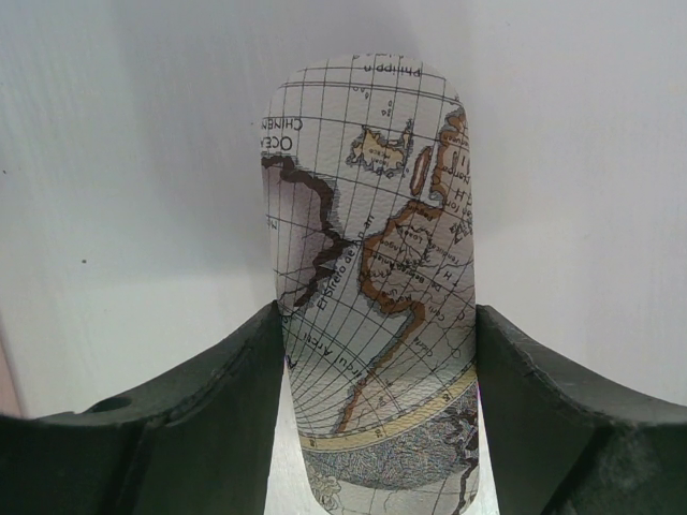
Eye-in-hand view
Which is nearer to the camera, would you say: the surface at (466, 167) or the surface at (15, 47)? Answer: surface at (466, 167)
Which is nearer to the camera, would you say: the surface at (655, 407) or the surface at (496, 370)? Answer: surface at (655, 407)
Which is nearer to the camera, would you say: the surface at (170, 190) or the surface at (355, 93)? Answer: surface at (355, 93)
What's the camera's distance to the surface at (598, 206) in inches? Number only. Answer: 6.6
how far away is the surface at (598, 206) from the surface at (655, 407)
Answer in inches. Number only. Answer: 4.8
